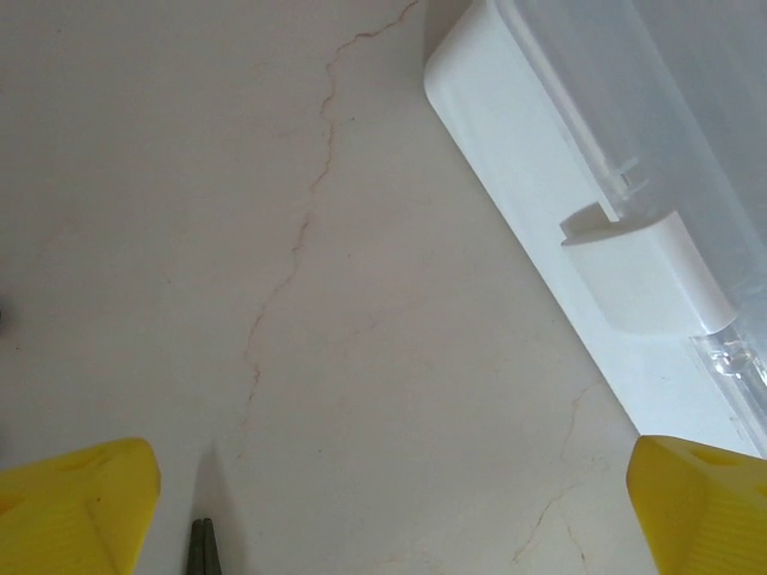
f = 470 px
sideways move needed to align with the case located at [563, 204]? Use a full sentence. The lateral offset of the case located at [563, 204] from the gripper fingertips is 7.2 cm to the right.
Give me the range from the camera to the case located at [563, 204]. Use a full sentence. In this image, the depth of the case located at [563, 204] is roughly 19.5 cm.
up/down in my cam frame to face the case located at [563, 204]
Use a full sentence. To line up on the case located at [563, 204], the camera view shows the gripper should go up.
